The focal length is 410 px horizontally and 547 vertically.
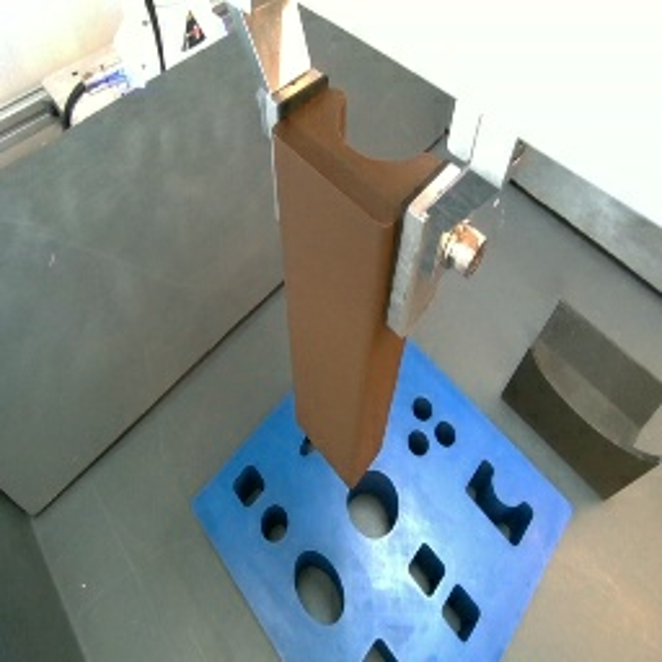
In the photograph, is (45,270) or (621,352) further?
(621,352)

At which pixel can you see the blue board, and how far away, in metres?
(515,557), 0.313 metres

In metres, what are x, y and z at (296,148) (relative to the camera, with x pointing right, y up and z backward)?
(-0.008, 0.043, -0.126)

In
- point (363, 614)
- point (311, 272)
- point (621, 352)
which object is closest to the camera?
point (311, 272)

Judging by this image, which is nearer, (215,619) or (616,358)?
(215,619)

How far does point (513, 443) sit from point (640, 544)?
0.121 m

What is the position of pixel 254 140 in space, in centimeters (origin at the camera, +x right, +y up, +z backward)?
(-7.6, 16.1, -44.8)

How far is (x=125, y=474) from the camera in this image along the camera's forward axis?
1.276 feet

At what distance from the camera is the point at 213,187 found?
1.405 ft

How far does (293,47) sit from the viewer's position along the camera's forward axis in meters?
0.132

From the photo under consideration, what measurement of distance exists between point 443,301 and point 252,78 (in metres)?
0.288

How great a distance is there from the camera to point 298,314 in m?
0.175

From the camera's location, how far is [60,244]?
35.0 centimetres

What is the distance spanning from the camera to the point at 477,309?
47.8cm

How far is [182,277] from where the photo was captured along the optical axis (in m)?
0.419

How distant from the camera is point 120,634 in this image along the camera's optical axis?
332mm

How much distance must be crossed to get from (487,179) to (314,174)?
0.168ft

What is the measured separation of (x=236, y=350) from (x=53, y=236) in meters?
0.189
